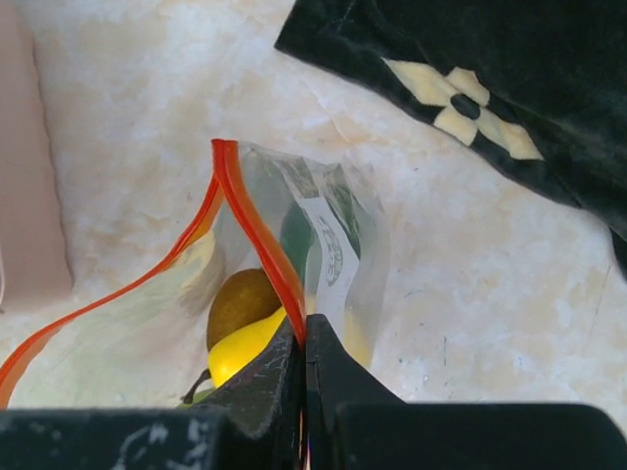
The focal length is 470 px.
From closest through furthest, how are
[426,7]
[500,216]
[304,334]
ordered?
[304,334] → [426,7] → [500,216]

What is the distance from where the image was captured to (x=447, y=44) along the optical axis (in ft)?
1.190

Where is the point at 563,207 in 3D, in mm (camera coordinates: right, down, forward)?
(222, -24, 409)

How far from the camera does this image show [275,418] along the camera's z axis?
0.226 feet

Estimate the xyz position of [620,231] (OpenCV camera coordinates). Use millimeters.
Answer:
(242, -3, 361)

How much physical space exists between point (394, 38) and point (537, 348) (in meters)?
0.298

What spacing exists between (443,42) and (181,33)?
22.7 cm

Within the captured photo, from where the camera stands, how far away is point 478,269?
399mm

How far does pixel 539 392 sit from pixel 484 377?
50 mm

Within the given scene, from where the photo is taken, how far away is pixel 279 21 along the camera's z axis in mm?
425

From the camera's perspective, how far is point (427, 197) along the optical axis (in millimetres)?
407

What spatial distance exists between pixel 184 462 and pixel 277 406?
0.047m

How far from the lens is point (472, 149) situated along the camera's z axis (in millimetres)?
414

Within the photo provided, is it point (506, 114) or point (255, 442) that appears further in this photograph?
point (506, 114)

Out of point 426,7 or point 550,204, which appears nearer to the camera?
point 426,7

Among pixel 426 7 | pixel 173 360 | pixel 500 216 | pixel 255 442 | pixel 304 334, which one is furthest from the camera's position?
pixel 500 216

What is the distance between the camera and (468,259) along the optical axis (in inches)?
15.75

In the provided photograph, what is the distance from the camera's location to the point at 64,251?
388mm

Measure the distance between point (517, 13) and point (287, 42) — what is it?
0.193m

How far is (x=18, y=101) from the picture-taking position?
362 millimetres

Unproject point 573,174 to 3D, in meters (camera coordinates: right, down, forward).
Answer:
(0.209, -0.048, 0.371)

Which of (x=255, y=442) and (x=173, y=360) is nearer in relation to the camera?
(x=255, y=442)

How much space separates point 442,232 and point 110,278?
28.4 cm
